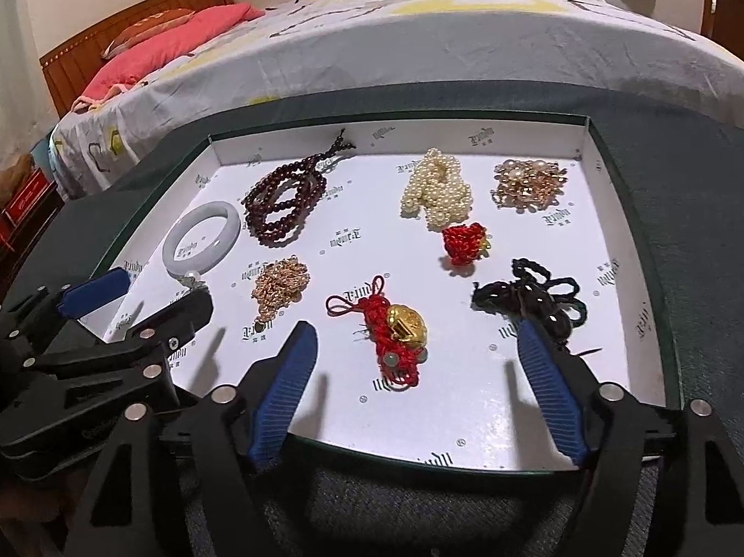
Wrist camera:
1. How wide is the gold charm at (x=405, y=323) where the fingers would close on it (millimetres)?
18
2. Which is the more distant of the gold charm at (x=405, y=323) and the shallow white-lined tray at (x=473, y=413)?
gold charm
